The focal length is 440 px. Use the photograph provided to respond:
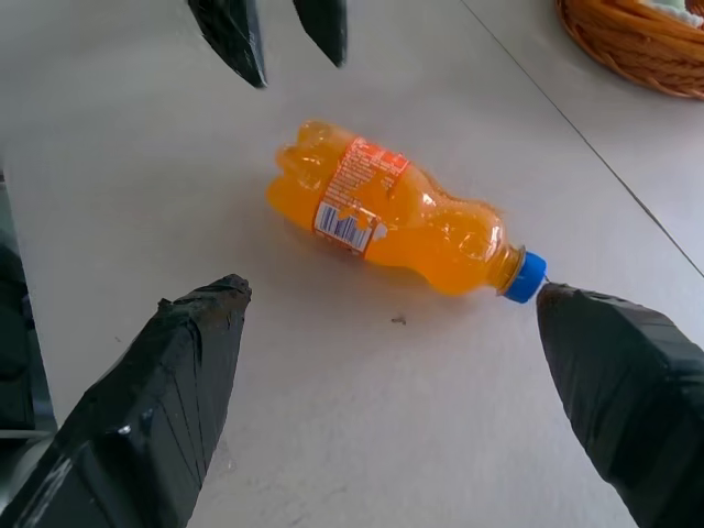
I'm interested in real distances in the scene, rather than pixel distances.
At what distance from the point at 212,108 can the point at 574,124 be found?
0.277 meters

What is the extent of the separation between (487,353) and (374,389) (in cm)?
6.9

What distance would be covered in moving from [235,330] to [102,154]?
24.3cm

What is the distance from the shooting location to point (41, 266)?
0.240 metres

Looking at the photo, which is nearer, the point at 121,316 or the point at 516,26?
the point at 121,316

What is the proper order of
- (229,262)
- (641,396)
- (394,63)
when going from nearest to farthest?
(641,396), (229,262), (394,63)

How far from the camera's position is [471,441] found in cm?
22.1

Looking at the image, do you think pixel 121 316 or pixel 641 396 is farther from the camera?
pixel 121 316

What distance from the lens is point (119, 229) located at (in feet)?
0.838

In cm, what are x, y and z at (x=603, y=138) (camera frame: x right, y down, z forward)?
(20.2, -10.0, 33.4)

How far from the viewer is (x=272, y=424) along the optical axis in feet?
0.706

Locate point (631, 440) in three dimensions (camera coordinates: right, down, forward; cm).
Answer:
(4.5, 2.8, 6.7)

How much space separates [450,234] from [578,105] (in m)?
0.217

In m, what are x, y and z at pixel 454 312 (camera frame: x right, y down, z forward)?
(0.064, 0.028, 0.253)

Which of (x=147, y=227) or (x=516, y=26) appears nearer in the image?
(x=147, y=227)

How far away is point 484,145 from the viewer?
0.317 m

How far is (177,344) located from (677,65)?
425 mm

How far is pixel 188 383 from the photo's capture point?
69 mm

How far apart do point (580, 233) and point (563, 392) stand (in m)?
0.236

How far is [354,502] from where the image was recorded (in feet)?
0.666

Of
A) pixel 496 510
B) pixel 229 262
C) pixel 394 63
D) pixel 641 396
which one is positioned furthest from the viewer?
pixel 394 63

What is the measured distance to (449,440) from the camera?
0.220 metres

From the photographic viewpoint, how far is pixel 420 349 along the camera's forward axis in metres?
0.241
